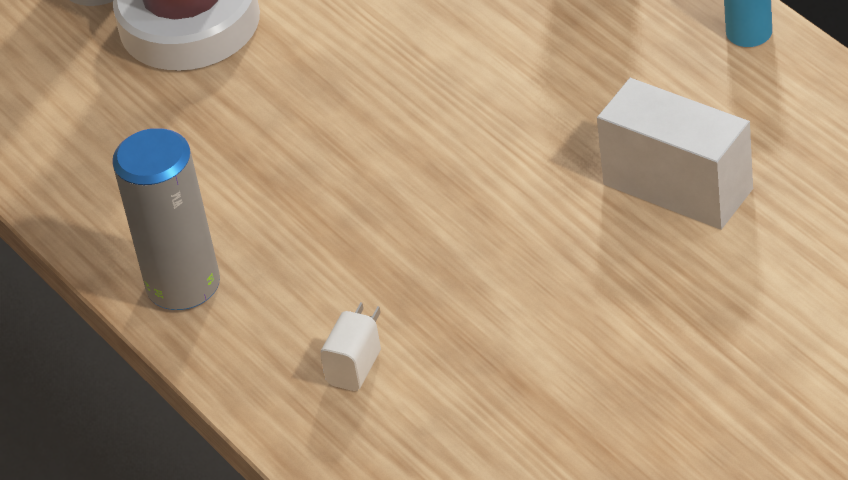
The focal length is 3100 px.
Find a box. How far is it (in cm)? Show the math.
Location: (675, 153)
Endpoints: (597, 122), (752, 182)
Size in pixels = √((752 − 597)² + (182 − 122)²) = 166 px
Real size ≈ 11.7 cm
Distance = focal length × real size / size in pixels = 3100 × 11.7 / 166 = 218.5 cm
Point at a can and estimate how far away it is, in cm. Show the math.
Location: (166, 218)
Endpoints: (129, 228), (204, 209)
Size in pixels = √((204 − 129)² + (228 − 209)²) = 77 px
Real size ≈ 5.2 cm
Distance = focal length × real size / size in pixels = 3100 × 5.2 / 77 = 209.4 cm
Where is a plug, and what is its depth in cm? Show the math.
Location: (351, 349)
Endpoints: (332, 384), (368, 316)
Size in pixels = √((368 − 332)² + (384 − 316)²) = 77 px
Real size ≈ 5.3 cm
Distance = focal length × real size / size in pixels = 3100 × 5.3 / 77 = 213.4 cm
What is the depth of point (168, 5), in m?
2.317
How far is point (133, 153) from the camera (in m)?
2.089
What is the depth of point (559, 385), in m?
2.083
